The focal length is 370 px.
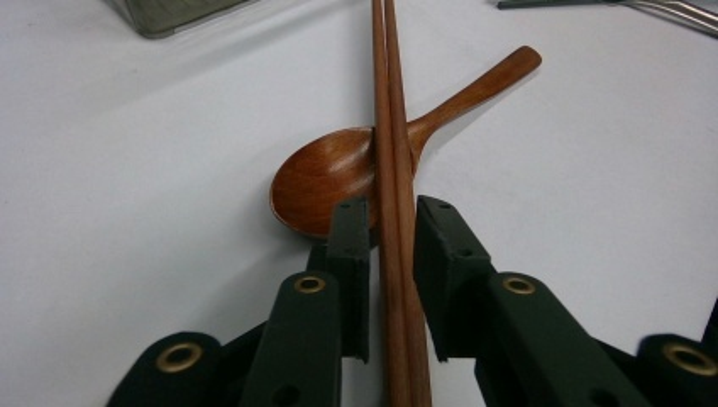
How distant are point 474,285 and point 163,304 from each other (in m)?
0.101

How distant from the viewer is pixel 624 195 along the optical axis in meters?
0.178

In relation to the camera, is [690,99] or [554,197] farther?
[690,99]

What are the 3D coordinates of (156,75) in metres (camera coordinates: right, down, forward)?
(-0.094, -0.060, 0.170)

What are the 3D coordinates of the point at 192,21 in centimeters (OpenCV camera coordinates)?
(-8.5, -9.3, 18.7)

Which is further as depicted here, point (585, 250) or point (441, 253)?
point (585, 250)

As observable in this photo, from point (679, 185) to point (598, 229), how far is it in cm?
6.5

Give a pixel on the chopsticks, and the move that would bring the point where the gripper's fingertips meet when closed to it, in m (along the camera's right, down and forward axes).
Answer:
(390, 102), offset (0.005, -0.053, 0.053)

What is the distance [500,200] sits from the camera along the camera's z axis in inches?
6.48

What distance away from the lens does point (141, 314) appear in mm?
118

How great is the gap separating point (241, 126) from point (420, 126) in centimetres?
8.0

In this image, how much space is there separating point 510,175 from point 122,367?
168 millimetres

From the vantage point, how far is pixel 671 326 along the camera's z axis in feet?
0.479

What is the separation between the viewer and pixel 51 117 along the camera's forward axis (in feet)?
0.491

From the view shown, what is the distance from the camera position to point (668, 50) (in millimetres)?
253

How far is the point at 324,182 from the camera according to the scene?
0.131 meters

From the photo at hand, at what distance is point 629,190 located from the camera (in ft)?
0.592

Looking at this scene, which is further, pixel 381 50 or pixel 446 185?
pixel 381 50

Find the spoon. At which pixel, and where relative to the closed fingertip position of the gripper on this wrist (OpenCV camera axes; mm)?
(322, 178), offset (-23, -16, 19)
